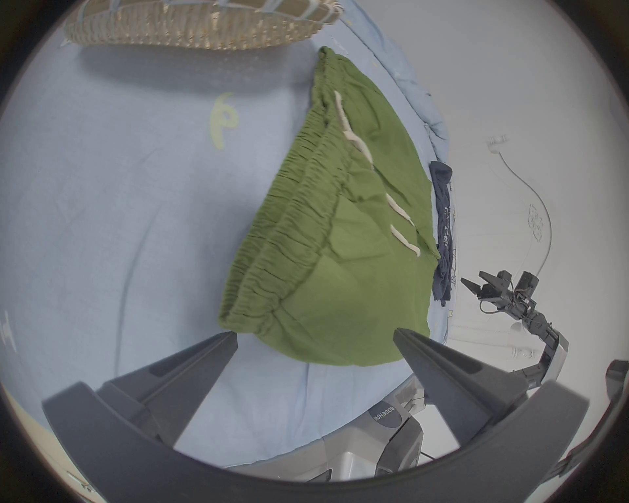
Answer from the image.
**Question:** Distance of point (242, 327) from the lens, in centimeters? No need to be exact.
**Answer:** That's 9 centimeters.

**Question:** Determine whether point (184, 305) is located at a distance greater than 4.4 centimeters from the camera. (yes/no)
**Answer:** yes

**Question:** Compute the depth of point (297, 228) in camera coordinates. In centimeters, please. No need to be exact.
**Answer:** 10 centimeters or so.

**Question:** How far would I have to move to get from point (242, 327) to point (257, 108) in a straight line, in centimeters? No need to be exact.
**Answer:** Close to 16 centimeters.

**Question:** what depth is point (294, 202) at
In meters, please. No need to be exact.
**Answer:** Somewhere near 0.10 meters.

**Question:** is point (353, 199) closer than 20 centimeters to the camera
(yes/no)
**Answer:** yes

